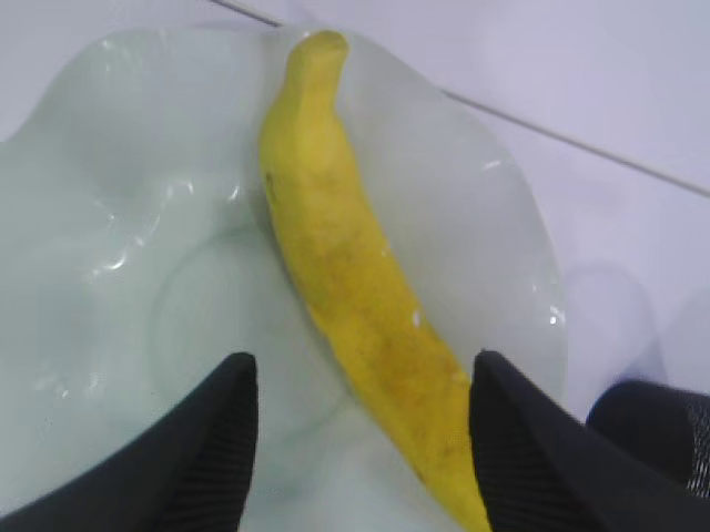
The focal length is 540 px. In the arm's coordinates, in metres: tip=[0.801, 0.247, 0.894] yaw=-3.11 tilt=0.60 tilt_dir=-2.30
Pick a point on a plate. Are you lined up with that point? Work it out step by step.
Plate: pixel (141, 268)
Where the gripper would land, going straight down: (249, 341)
Gap right in the image ≈ -0.040 m
Gap up in the image ≈ 0.027 m
Image right, in the arm's axes = (cos(yaw), sin(yaw)) = (cos(-3.11), sin(-3.11)) = (-1.000, -0.032)
Image up, in the arm's axes = (-sin(yaw), cos(yaw)) = (0.032, -1.000)
Move = gap right × image right + gap up × image up = -0.040 × (-1.000, -0.032) + 0.027 × (0.032, -1.000) = (0.041, -0.026) m
New position = tip + move = (0.801, 0.247) + (0.041, -0.026) = (0.842, 0.221) m
Distance to move = √(0.041² + (-0.026)²) = 0.049 m
Lined up (within 0.02 m)? 0.049 ≥ 0.02, so no
